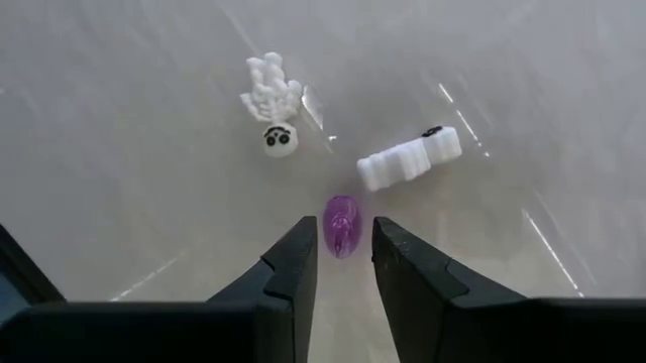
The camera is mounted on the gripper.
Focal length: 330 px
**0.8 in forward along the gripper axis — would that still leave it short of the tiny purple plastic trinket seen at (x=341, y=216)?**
nope

